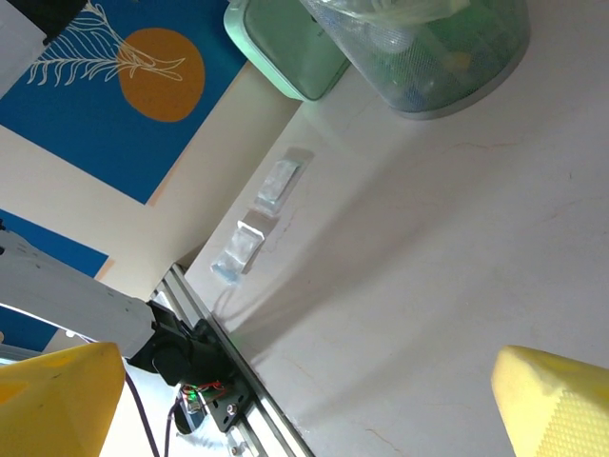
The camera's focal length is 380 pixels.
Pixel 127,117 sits 27 inches from the camera.
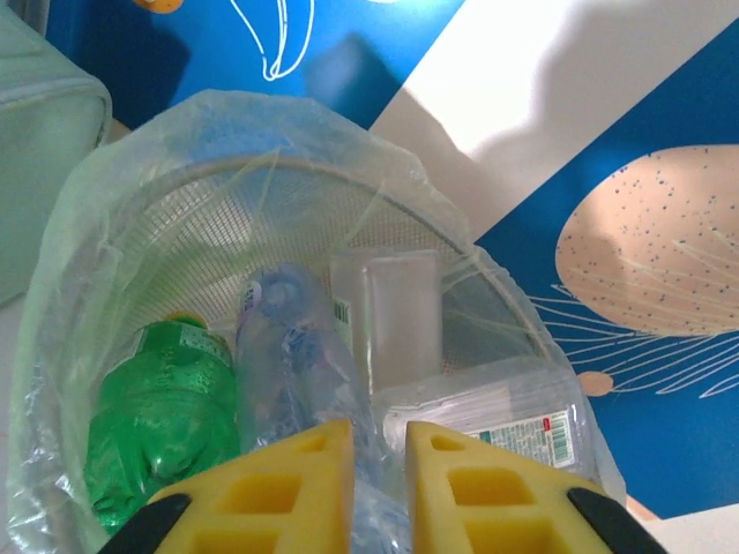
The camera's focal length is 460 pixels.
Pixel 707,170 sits 12 inches from the camera.
